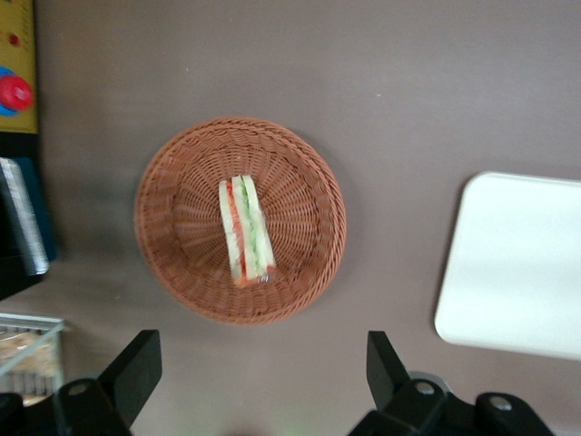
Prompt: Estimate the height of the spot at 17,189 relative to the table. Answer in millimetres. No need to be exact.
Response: roughly 110mm

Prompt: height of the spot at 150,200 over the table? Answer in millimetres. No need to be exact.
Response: roughly 42mm

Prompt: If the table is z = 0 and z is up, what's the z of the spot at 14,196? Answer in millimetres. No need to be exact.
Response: roughly 113mm

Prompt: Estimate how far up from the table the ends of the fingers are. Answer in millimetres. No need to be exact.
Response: roughly 367mm

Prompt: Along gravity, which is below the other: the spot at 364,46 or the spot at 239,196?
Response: the spot at 364,46

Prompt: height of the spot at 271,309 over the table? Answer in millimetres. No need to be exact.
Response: roughly 53mm

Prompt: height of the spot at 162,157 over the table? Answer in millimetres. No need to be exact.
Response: roughly 55mm

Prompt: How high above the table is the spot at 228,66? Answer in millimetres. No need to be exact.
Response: roughly 0mm

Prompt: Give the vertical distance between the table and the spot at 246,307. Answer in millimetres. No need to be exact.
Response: roughly 43mm

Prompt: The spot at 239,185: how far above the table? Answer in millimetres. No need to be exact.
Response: roughly 51mm

